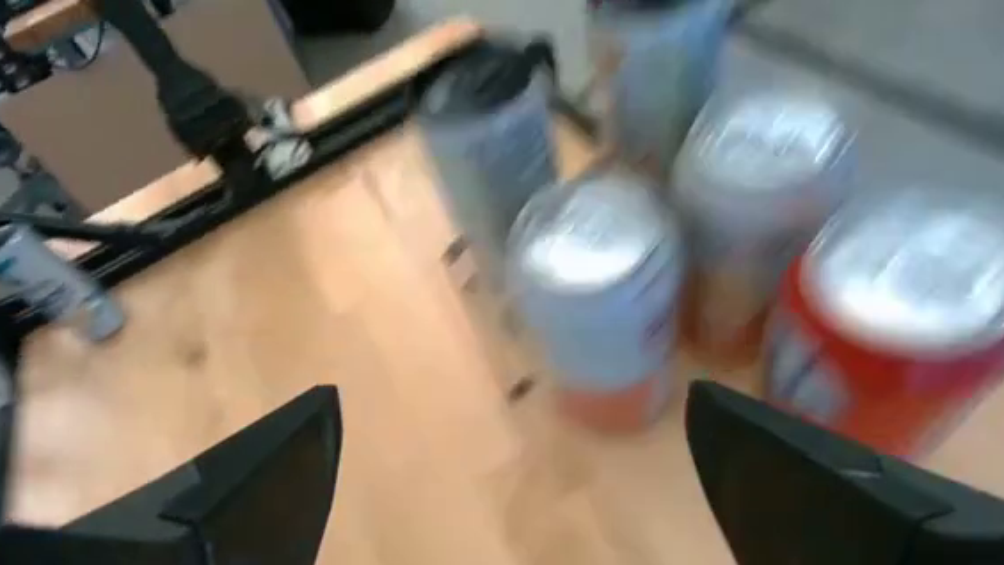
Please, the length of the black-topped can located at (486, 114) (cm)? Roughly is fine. about 12 centimetres
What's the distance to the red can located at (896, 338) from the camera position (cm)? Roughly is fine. about 17 centimetres
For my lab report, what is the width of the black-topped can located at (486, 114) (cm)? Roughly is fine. about 5 centimetres
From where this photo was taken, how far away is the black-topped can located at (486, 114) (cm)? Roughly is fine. about 21 centimetres
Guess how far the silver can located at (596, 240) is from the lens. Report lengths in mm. about 206 millimetres
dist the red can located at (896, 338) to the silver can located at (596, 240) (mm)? about 95 millimetres
